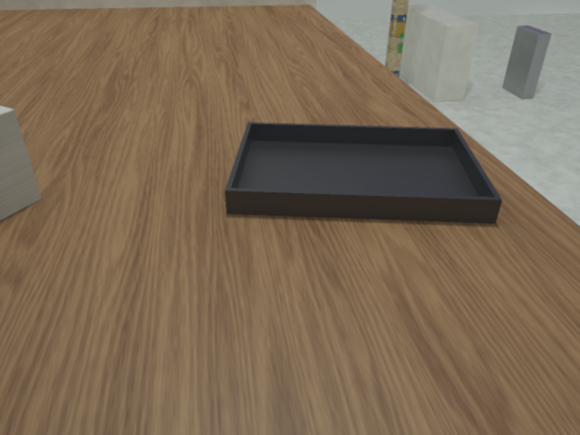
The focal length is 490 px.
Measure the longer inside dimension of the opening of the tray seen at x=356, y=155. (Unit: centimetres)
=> 15 centimeters
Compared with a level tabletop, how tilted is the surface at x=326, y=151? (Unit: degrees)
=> 0°
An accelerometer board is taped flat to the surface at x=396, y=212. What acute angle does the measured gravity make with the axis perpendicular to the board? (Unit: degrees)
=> 90°
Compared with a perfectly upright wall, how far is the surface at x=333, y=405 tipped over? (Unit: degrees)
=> 90°
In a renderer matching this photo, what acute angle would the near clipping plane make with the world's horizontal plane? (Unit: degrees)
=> 58°
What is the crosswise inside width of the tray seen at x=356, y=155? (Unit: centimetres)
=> 10 centimeters
